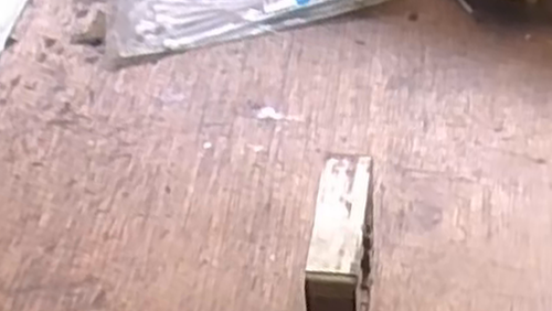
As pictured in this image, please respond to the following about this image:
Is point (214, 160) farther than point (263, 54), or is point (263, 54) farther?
point (263, 54)

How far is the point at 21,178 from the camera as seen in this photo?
49.3 centimetres

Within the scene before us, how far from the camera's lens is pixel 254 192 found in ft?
1.539

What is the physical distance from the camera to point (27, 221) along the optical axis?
469 millimetres

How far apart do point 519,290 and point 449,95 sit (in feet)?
0.455

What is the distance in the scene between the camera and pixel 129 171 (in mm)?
488

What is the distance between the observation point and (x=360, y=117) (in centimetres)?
50.0

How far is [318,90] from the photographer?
51.8 cm

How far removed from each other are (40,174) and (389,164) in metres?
0.195

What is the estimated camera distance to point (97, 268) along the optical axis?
1.457 ft

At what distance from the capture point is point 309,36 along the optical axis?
0.555m

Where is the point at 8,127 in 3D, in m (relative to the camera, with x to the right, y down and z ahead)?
(-0.158, -0.016, 0.522)

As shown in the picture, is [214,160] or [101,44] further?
[101,44]

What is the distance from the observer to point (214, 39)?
56.1 cm

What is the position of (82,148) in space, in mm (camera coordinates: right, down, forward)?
(-111, -4, 504)

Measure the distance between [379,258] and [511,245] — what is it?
0.218 feet

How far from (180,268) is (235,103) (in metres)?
0.121

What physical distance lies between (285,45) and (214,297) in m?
0.192

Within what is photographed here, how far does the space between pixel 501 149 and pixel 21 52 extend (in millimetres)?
309

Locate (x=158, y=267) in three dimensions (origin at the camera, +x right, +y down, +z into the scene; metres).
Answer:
(-0.059, 0.057, 0.441)
